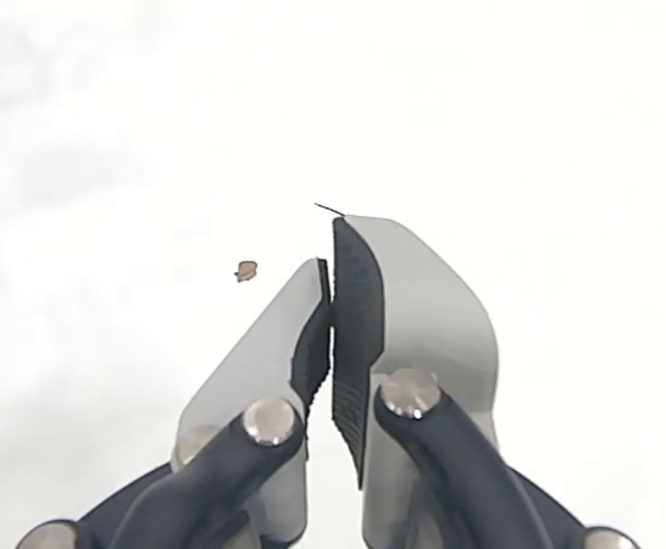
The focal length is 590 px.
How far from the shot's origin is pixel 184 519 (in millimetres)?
73

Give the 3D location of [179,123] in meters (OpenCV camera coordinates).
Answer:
(-0.094, -0.087, 0.356)

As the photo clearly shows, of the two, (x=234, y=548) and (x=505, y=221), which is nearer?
(x=234, y=548)

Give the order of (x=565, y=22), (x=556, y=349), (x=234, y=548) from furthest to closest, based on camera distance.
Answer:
1. (x=565, y=22)
2. (x=556, y=349)
3. (x=234, y=548)

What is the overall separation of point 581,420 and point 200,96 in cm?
28.3

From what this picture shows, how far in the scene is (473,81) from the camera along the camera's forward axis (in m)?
0.365

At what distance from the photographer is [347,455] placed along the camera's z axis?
1.029ft

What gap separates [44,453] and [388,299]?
0.275 metres

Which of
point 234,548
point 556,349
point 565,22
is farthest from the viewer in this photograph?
point 565,22

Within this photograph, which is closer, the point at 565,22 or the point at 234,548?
the point at 234,548

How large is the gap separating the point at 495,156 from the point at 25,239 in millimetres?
273

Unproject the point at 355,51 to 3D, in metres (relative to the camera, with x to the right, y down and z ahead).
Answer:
(0.012, -0.138, 0.370)

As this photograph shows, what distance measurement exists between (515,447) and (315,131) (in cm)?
20.7

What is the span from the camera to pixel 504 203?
1.136 ft

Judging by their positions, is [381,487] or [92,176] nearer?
[381,487]

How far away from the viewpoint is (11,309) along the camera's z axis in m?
0.327

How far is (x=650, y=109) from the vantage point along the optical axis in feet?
1.179

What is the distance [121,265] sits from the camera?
0.335m

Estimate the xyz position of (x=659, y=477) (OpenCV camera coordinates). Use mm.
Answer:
(165, 105, 309)

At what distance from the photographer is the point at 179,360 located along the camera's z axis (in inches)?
12.78

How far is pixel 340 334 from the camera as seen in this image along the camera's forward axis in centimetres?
11.6

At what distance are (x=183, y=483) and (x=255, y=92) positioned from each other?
317 millimetres
